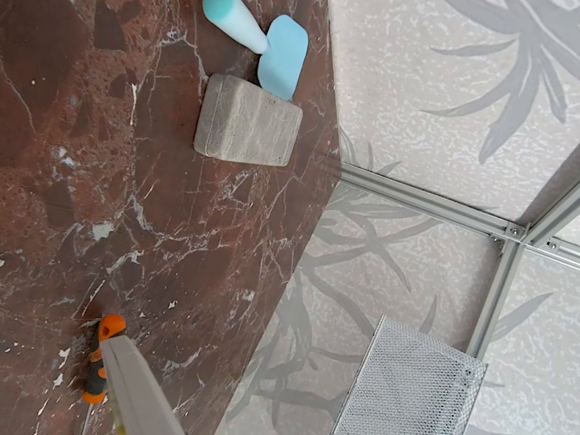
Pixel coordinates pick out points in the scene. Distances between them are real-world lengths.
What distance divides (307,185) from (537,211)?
16.88 inches

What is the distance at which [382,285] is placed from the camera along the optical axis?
858 millimetres

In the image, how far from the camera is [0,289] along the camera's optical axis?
0.223 metres

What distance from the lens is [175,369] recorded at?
486mm

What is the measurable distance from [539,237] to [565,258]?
0.079m

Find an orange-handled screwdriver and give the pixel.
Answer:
(97, 370)

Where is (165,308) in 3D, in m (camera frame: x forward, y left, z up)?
(0.412, 0.137, -0.094)

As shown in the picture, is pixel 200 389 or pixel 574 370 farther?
pixel 574 370

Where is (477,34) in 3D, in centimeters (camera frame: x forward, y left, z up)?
(53.2, -22.5, 20.7)

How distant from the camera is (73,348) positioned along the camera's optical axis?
0.980 ft

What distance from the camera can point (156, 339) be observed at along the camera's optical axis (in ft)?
1.358

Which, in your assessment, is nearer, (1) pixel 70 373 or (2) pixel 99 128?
(2) pixel 99 128

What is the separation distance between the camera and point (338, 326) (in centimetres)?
83.9

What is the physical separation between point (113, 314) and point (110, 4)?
9.02 inches

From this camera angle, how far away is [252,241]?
0.573 m

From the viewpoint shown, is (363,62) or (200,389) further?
(363,62)

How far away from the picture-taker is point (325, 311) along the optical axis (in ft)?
2.801

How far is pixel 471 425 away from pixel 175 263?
25.39 inches
